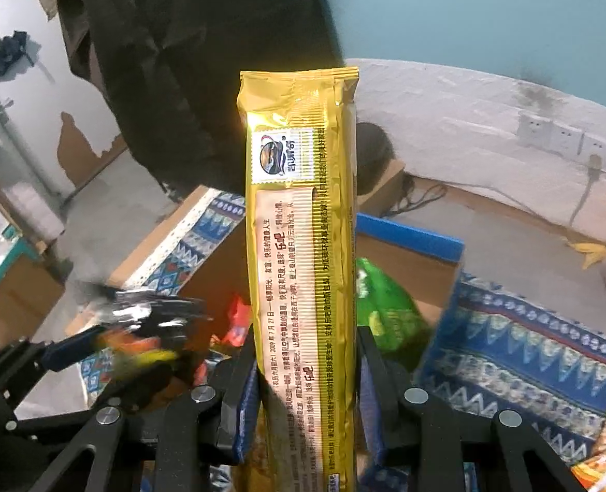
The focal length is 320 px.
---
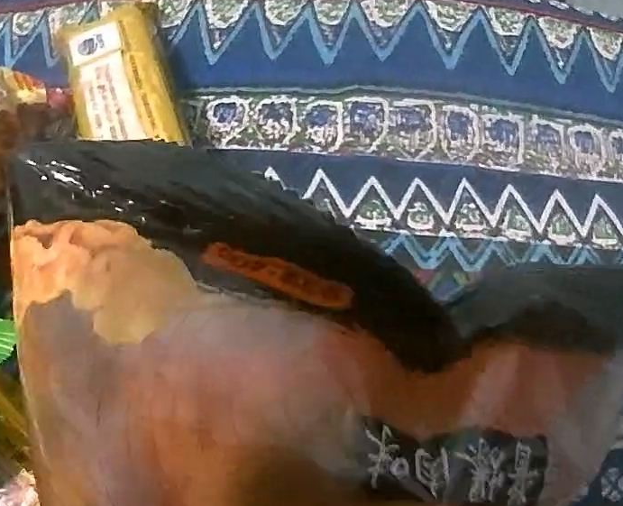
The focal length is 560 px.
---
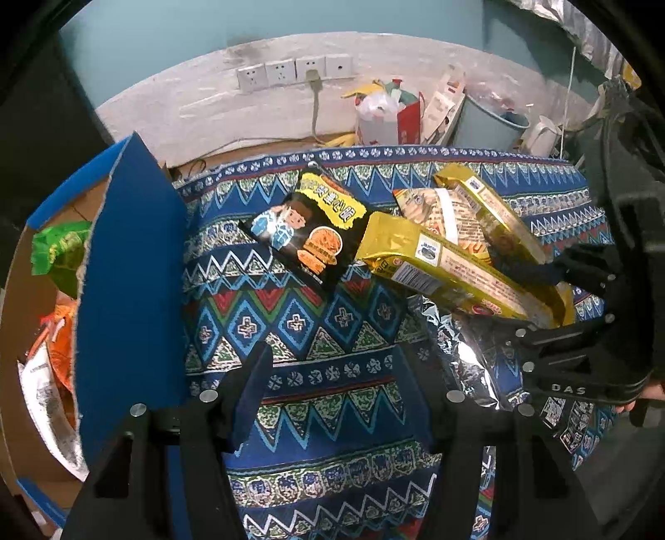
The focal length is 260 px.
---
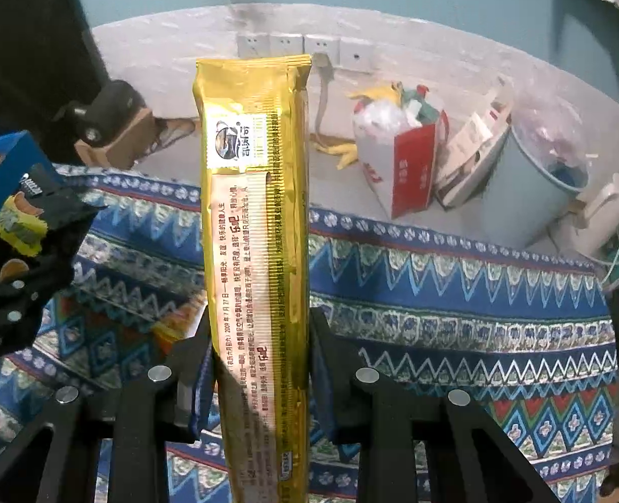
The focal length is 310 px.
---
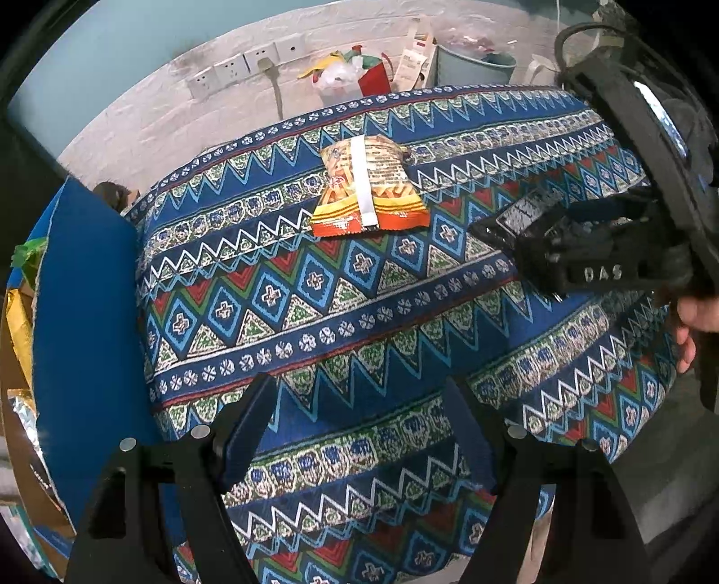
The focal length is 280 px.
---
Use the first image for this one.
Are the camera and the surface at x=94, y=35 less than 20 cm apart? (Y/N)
N
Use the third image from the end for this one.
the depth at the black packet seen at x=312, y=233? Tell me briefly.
18.7 cm or so.
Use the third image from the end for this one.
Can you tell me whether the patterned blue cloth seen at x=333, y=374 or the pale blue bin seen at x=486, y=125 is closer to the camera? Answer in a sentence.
The patterned blue cloth is nearer.
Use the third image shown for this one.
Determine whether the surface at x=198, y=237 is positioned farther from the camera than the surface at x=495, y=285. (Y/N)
Y
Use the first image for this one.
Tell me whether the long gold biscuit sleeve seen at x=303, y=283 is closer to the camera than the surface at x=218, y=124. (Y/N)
Y
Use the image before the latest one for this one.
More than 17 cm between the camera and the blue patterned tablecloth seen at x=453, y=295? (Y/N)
Y
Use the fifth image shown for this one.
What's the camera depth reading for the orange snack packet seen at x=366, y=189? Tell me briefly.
About 17.0 cm.
